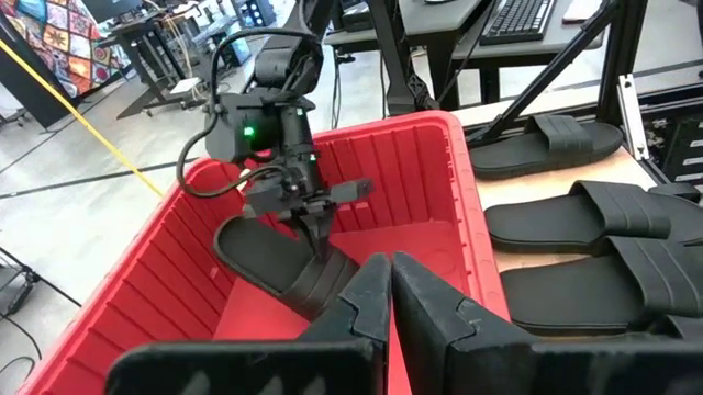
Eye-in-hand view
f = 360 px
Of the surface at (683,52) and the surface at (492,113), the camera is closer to the surface at (492,113).
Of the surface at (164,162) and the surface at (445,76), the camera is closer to the surface at (445,76).
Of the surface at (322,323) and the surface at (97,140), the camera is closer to the surface at (322,323).
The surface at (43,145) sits 4.46 m from the camera.
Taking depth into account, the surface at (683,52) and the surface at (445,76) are 2.72 m apart.
